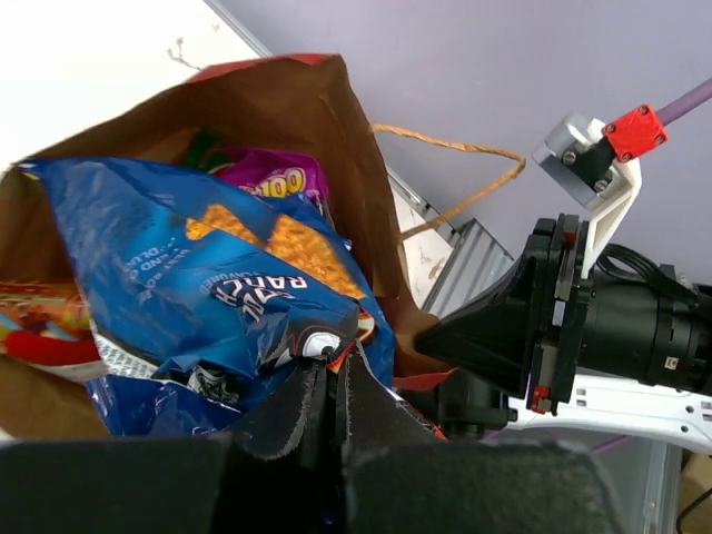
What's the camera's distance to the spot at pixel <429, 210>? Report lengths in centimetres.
Estimated at 68.7 cm.
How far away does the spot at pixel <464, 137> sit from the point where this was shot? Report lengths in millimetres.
Looks like 590 mm.
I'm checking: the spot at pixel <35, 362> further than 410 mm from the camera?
No.
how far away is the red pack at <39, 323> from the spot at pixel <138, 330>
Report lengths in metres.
Just about 0.102 m.
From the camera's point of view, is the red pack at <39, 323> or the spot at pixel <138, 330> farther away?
The red pack at <39, 323>, it's more distant.
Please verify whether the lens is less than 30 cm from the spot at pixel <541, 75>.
No.
